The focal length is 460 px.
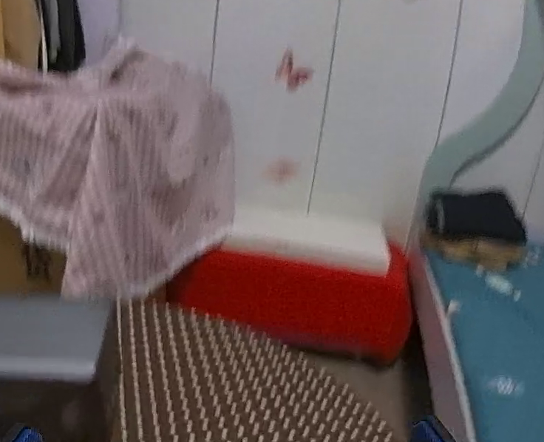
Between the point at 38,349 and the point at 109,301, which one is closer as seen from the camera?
the point at 38,349

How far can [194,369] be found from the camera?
0.365 meters

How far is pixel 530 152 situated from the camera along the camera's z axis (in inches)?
57.40

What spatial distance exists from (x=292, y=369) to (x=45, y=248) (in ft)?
2.805

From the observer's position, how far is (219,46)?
4.950 ft

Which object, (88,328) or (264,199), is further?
(264,199)

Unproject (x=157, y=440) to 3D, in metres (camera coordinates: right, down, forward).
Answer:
(-0.080, 0.153, 0.287)

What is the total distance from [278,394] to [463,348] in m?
0.741

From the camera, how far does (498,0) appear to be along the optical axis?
4.269ft

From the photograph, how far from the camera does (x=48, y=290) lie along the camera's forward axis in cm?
106.0

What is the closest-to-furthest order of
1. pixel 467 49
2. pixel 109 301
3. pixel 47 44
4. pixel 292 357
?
1. pixel 109 301
2. pixel 292 357
3. pixel 47 44
4. pixel 467 49

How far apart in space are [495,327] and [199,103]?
39.65 inches

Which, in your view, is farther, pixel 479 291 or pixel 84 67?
pixel 84 67

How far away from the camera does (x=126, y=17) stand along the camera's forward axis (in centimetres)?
148.8

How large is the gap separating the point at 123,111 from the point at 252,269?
648mm

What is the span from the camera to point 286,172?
1.643 meters

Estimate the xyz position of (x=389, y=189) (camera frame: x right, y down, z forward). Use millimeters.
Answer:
(423, -121, 1611)

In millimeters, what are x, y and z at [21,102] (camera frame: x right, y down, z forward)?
(-543, -289, 893)

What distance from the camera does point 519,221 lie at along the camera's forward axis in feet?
4.296

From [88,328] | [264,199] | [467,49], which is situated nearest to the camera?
[88,328]

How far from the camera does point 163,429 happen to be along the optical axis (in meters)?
0.299

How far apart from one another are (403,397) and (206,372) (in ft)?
3.874

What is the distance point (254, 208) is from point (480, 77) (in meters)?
0.940
